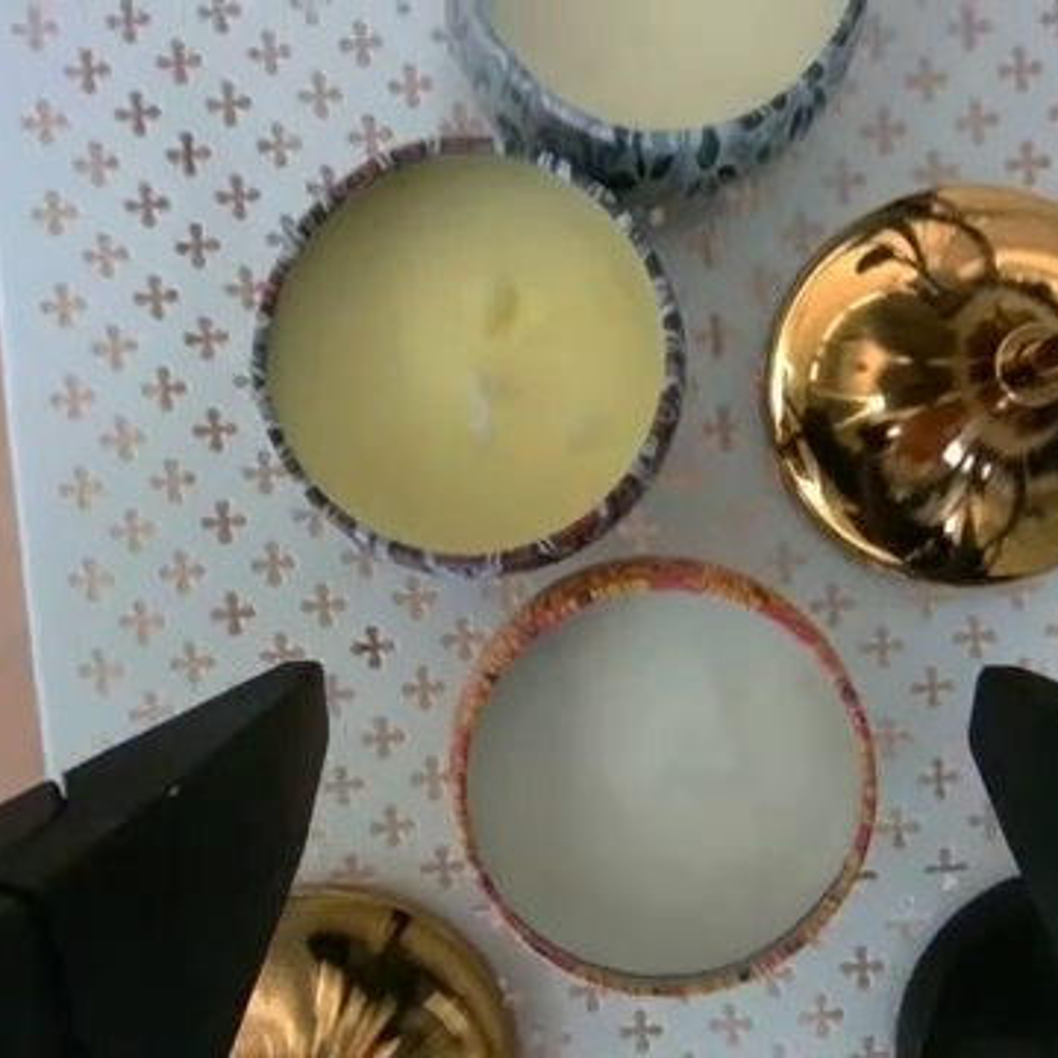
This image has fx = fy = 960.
A gripper closing on the cream candle near [465, 327] needs an opening of about 5 centimeters.
The z-distance from the camera to the gold holder near [968, 339] is 15 centimeters.
The distance between the camera and the cream candle near [465, 327] comes out to 13 centimeters.
The real-world distance between the cream candle near [465, 327] and the gold holder near [968, 339] is approximately 8 centimeters.
